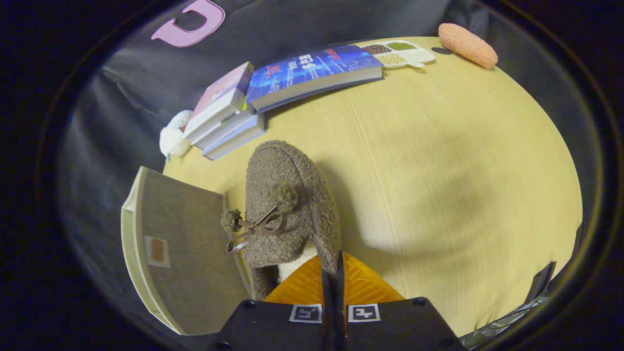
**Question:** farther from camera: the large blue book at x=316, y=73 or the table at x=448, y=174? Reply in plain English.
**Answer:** The large blue book, it's more distant.

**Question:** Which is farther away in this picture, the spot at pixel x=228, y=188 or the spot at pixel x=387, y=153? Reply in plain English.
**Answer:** The farther one is the spot at pixel x=228, y=188.

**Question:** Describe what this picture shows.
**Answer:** A wide-angle view from a gripper shows a pale yellow table holding several books, a fuzzy brown item with pom-poms, an open light-coloured box and an orange-pink oblong object.

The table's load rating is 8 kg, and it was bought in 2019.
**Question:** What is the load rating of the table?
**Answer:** The table's load rating is 8 kg.

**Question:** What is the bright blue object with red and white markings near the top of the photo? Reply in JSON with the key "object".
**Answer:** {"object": "book"}

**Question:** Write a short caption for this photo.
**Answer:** A gripper reaches over a fuzzy brown item on a table with books and a box.

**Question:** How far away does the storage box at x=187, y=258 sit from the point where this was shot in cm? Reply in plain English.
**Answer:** Roughly 17.2 cm from the viewpoint.

